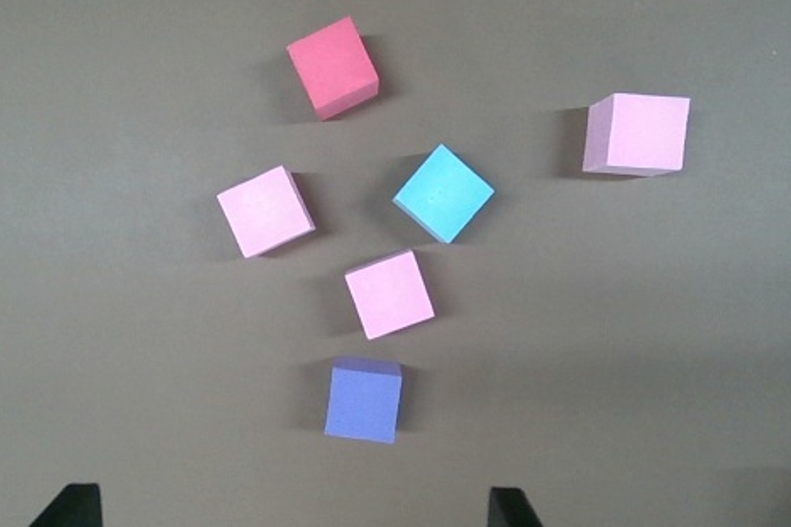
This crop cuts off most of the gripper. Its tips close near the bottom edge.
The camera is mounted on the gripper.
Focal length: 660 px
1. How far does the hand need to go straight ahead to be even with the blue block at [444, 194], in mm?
402 mm
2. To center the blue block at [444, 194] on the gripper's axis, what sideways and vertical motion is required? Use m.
right 0.10 m, up 0.10 m
